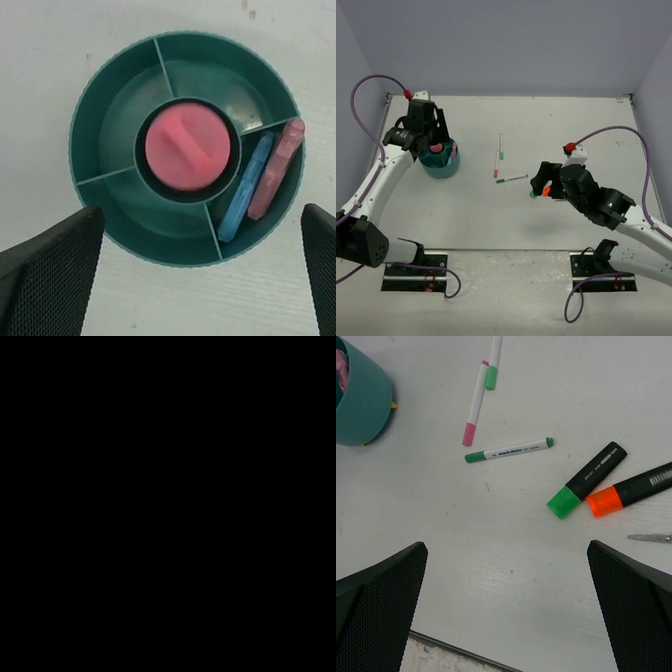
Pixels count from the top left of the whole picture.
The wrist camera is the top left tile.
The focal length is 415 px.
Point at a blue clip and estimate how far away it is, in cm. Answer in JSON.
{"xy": [246, 188], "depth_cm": 27.8}
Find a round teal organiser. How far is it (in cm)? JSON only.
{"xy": [98, 98], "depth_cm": 28.0}
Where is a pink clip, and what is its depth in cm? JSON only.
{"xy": [278, 167], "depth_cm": 26.1}
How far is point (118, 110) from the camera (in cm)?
32.3
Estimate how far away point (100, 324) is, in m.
0.353
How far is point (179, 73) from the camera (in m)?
0.290
